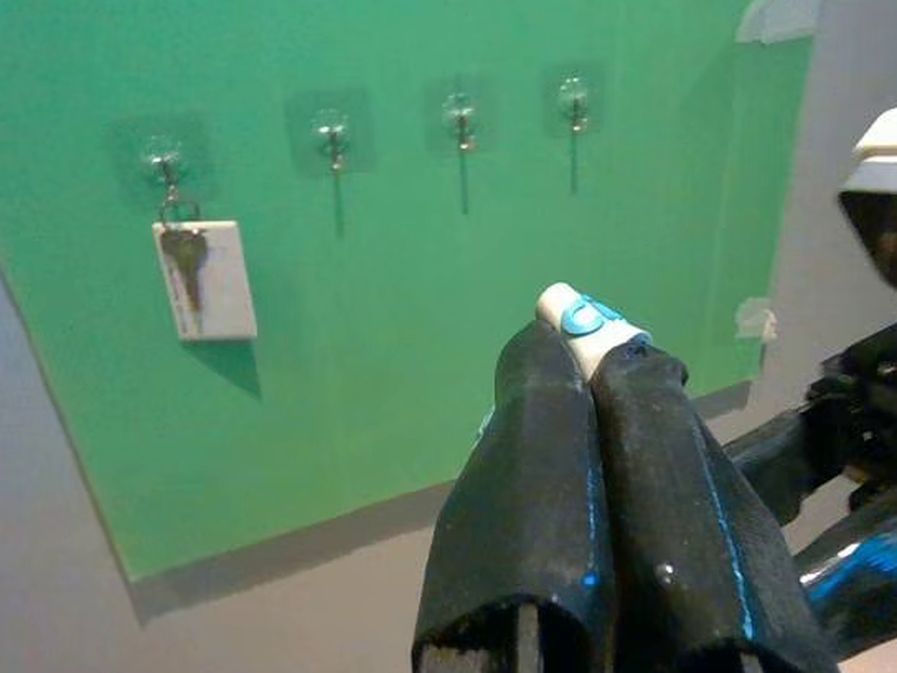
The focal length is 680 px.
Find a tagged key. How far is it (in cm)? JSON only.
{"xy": [203, 276], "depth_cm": 41.8}
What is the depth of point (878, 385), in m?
0.16
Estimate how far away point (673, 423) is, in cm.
7.3
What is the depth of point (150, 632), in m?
0.53
